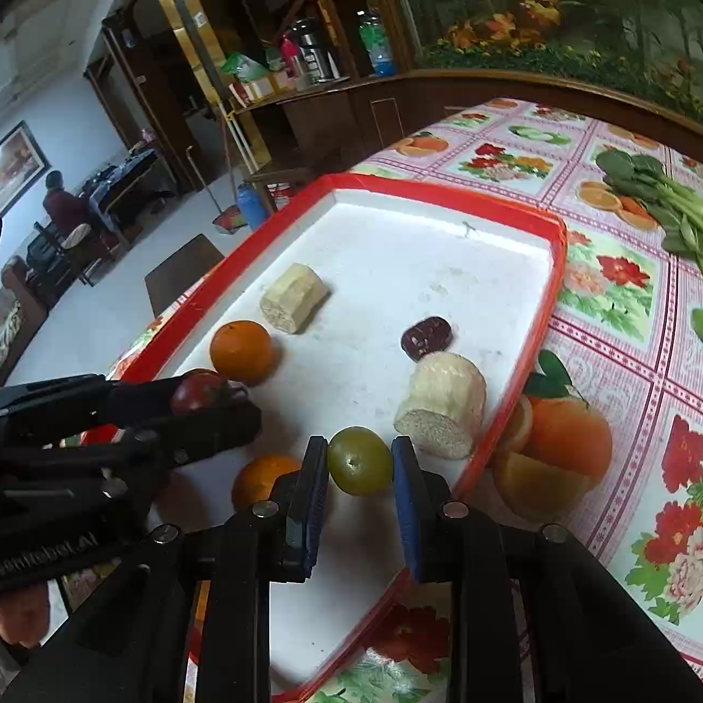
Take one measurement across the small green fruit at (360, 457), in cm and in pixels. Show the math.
Physical size: about 2.5 cm
Opposite edges: (360, 426), (360, 496)
Apparent size = 496 - 426 = 70 px
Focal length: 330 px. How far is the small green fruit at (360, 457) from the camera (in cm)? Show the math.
Distance = focal length * physical size / apparent size = 330 * 2.5 / 70 = 11.8 cm
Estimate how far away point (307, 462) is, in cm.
10.1
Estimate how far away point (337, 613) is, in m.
0.109
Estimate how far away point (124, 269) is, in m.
2.361
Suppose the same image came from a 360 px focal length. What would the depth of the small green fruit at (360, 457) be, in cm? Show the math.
Distance = focal length * physical size / apparent size = 360 * 2.5 / 70 = 12.9 cm
